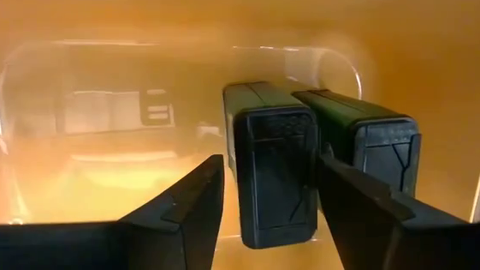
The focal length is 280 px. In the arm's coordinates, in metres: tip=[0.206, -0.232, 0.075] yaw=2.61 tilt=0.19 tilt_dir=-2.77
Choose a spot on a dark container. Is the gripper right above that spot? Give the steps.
Dark container: at (273, 173)
Going straight down, the gripper lands at: (274, 165)
Error right in the image ≈ -0.002 m
Error up in the image ≈ -0.001 m
Image right, in the arm's axes = (cos(yaw), sin(yaw)) = (cos(2.61), sin(2.61)) = (-0.862, 0.507)
Image up, in the arm's axes = (-sin(yaw), cos(yaw)) = (-0.507, -0.862)
Move = error right × image right + error up × image up = -0.002 × (-0.862, 0.507) + (-0.001) × (-0.507, -0.862) = (0.002, 0.000) m
Goal = tip + move = (0.206, -0.232) + (0.002, 0.000) = (0.208, -0.232) m
Distance to move = √(0.002² + 0.000²) = 0.002 m
Lined up (within 0.02 m)? 0.002 < 0.02, so yes
